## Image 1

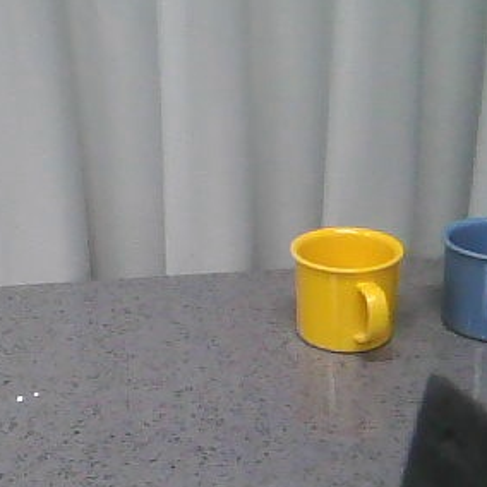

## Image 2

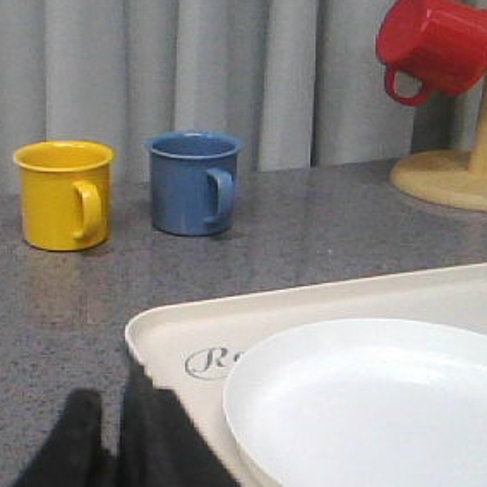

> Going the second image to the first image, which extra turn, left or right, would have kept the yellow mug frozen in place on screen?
right
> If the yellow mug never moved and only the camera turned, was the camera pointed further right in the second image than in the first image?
yes
